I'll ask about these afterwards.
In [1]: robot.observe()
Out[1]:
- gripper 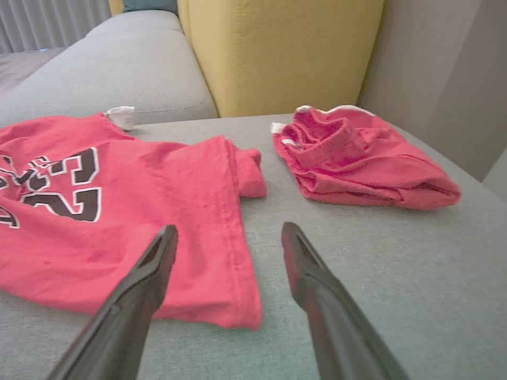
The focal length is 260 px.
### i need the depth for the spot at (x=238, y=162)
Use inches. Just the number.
10.3

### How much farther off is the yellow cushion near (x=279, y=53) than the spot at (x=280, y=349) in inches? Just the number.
14.2

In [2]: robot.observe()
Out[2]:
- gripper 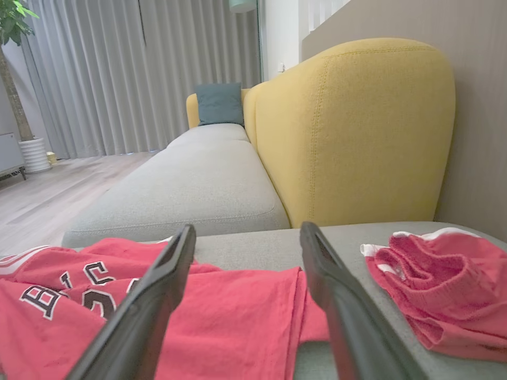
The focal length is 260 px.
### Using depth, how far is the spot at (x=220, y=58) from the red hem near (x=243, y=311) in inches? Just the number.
144.8

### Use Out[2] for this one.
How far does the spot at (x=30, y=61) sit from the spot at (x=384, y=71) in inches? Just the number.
172.4

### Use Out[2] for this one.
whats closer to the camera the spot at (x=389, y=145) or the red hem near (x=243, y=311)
red hem near (x=243, y=311)

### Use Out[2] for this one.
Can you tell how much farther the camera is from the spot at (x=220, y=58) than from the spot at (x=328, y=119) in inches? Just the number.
114.7

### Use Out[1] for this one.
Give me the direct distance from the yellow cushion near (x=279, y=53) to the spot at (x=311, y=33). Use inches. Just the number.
2.6

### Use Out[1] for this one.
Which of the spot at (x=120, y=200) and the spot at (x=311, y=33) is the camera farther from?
spot at (x=311, y=33)

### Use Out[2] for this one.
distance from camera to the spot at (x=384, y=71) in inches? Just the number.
18.9

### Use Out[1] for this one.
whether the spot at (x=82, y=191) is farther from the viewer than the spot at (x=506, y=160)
Nope.

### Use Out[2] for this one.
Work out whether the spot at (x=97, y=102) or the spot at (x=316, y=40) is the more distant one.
spot at (x=97, y=102)

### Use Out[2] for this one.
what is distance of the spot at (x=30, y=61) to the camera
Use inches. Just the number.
127.6

